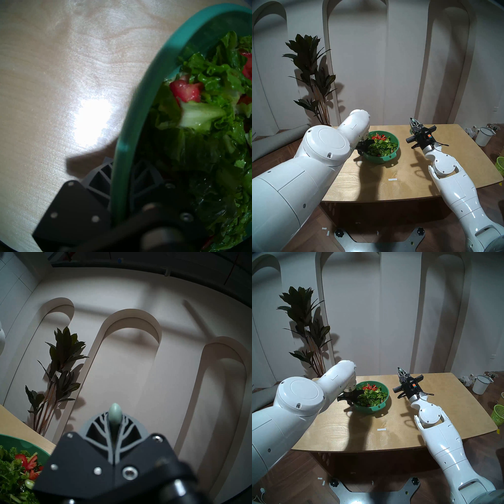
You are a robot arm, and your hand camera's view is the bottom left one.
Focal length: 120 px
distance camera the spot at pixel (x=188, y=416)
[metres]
1.46m
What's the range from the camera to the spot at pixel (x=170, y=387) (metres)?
1.37m
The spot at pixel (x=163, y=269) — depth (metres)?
1.67m
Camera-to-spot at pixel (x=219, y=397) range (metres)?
1.47m
